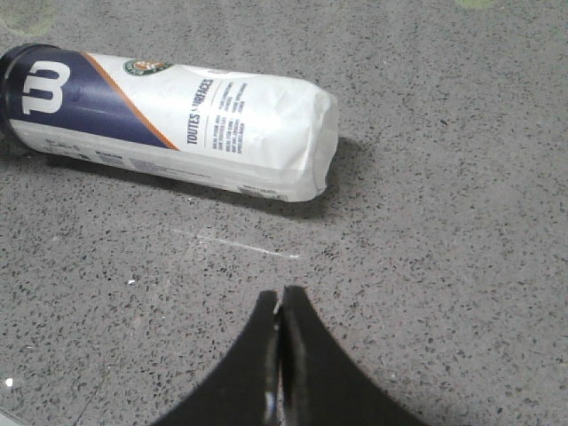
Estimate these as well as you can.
Depth estimate for the spot at (536, 261), please. Answer in a sentence. -> Seen from the camera, the spot at (536, 261) lies at a depth of 242 mm.
How far is it from the spot at (390, 337) over to the spot at (511, 117)? Answer in a sentence. -> Between the spot at (390, 337) and the spot at (511, 117), the distance is 184 mm.
Relative to the camera, is the spot at (390, 337) nearer than the spot at (386, 138)? -> yes
Please tell me the depth of the spot at (267, 197) as seen from the camera. Answer in a sentence. -> The spot at (267, 197) appears at a camera distance of 263 mm.
